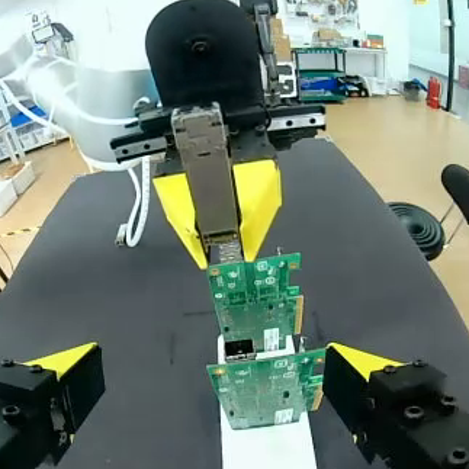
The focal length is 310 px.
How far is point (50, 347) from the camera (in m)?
0.339
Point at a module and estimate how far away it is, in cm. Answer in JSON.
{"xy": [259, 308], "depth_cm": 23.4}
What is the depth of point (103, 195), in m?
0.640
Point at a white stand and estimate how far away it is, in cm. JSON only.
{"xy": [275, 455], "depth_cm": 21.4}
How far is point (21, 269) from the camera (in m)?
0.481
